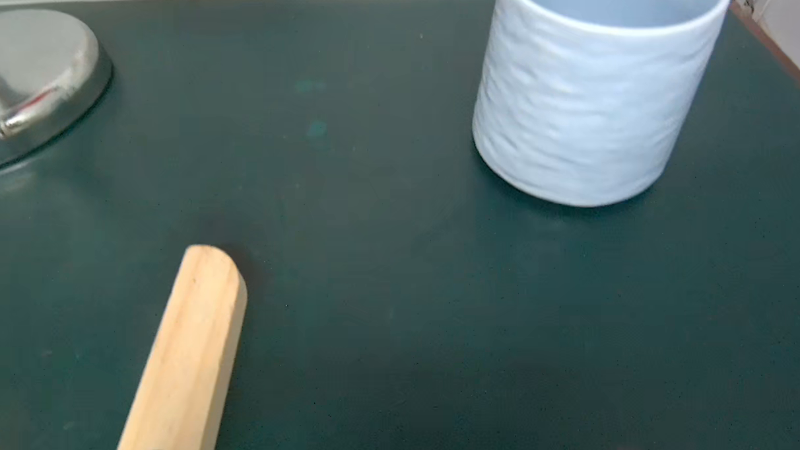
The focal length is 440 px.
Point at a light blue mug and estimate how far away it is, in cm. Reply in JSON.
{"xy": [613, 0], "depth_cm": 23.3}
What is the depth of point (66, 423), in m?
0.181
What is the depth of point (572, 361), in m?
0.190
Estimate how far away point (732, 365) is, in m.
0.186
